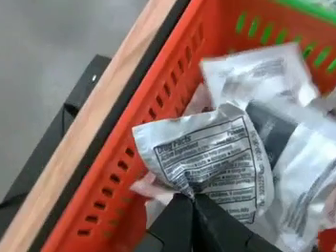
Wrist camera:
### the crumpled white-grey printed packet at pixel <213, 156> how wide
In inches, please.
approximately 1.3 inches

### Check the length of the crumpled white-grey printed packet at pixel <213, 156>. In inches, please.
approximately 1.8 inches

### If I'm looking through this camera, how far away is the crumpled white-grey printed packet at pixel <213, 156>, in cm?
approximately 9.9 centimetres

